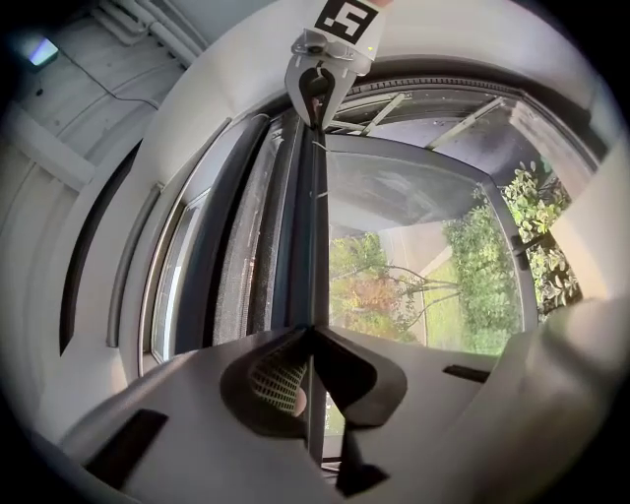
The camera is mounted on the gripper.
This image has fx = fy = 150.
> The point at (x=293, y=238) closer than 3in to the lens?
No.
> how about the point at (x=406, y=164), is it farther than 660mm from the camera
No.
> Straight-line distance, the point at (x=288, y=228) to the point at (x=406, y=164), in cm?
46.8cm.
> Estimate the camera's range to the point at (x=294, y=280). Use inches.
4.8in.
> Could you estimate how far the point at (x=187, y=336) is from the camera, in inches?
4.8in.
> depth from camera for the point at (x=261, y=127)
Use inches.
10.6in.
